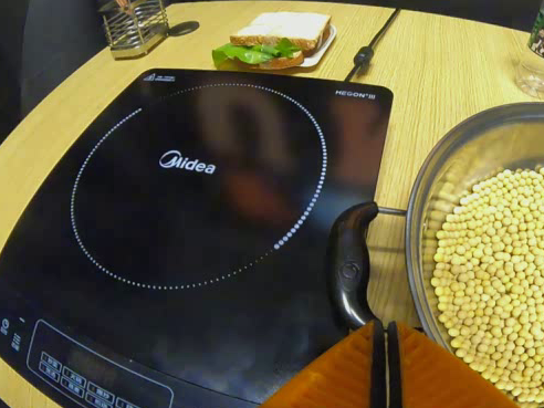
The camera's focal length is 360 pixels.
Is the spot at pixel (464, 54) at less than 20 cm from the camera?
no

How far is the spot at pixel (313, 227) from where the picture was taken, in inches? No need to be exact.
Depth: 8 in.

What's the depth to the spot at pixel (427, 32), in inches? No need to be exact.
I'd estimate 17 in.

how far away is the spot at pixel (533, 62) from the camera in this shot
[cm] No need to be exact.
Maybe 29 cm.

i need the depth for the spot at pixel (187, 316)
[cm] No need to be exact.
About 18 cm from the camera.

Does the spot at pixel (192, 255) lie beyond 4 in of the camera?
yes

